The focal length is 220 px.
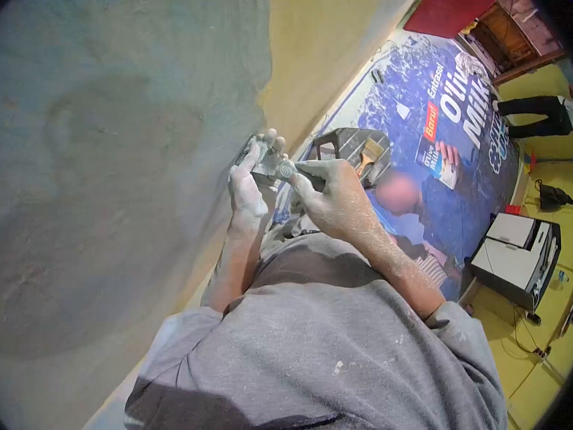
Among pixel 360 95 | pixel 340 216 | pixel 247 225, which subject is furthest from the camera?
pixel 360 95

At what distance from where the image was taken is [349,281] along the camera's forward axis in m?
0.272

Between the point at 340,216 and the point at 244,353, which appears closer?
the point at 244,353

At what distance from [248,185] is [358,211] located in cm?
16.1

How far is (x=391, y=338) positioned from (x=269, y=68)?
12.94 inches

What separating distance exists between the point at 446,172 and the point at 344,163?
1.678 meters

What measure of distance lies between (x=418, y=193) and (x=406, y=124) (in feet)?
1.659

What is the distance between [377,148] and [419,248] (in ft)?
3.240

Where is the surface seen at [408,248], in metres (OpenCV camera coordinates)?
(0.893, 0.237, 1.418)

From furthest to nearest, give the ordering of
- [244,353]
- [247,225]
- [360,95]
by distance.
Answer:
[360,95] > [247,225] > [244,353]

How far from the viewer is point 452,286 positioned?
59.15 inches

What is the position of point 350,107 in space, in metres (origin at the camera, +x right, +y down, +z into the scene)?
(0.437, -0.718, 1.310)

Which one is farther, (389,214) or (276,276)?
(389,214)

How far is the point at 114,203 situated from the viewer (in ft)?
0.431

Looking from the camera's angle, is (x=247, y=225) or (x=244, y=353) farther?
(x=247, y=225)

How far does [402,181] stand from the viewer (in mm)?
1353

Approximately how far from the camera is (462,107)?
1308 mm

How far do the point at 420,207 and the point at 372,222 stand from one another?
57.13 inches

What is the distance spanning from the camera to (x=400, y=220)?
4.589 ft

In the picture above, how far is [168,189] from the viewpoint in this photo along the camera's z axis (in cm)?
21.5

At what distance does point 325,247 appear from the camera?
351mm

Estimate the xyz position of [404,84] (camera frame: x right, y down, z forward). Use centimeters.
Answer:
(93.1, -99.9, 129.7)

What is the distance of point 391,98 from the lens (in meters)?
1.311
